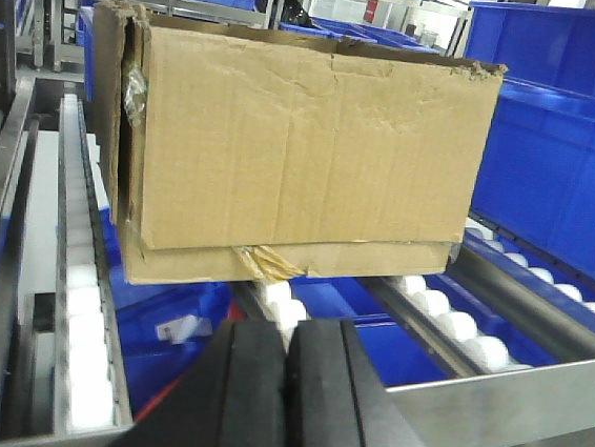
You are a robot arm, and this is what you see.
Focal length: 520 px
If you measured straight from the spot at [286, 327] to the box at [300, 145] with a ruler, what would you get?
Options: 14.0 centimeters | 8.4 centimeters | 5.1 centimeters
14.0 centimeters
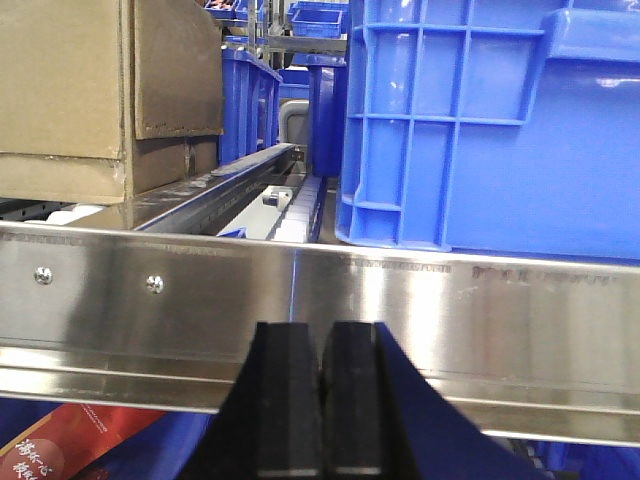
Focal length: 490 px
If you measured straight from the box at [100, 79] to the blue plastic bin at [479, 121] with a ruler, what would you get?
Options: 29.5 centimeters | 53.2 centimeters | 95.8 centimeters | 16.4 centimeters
29.5 centimeters
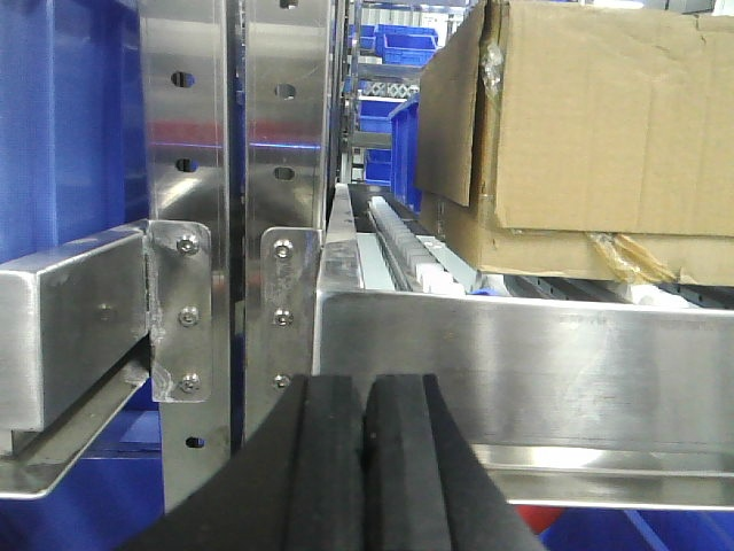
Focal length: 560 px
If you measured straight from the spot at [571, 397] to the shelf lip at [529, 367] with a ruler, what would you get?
2.4 centimeters
